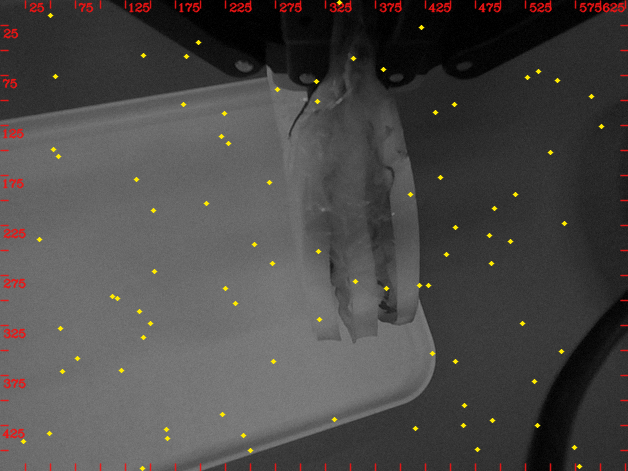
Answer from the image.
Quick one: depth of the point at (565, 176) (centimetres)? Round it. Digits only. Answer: 33
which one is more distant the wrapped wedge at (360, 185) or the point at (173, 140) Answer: point at (173, 140)
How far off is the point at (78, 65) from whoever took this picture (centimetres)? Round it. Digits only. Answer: 31
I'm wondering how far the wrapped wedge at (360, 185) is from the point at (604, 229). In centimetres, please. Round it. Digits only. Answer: 30
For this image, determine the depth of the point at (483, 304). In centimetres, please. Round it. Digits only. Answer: 29
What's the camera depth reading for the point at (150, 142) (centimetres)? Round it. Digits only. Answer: 30
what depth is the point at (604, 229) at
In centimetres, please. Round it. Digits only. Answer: 32
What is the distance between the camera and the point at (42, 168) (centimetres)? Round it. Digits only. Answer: 28
